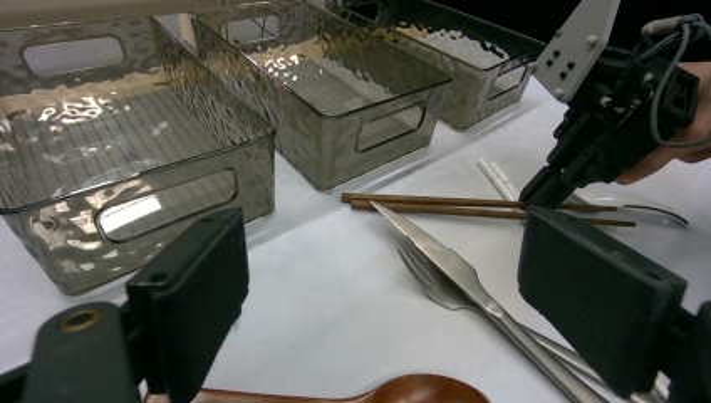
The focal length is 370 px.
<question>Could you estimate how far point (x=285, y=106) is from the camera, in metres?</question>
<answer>0.312 metres</answer>
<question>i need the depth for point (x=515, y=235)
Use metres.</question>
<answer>0.315 metres</answer>
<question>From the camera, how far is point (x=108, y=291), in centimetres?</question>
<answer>23.3 centimetres</answer>
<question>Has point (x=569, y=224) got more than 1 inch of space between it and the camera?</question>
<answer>Yes</answer>
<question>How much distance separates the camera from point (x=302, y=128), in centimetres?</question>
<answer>30.3 centimetres</answer>
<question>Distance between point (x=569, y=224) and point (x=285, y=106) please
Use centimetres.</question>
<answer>26.7 centimetres</answer>
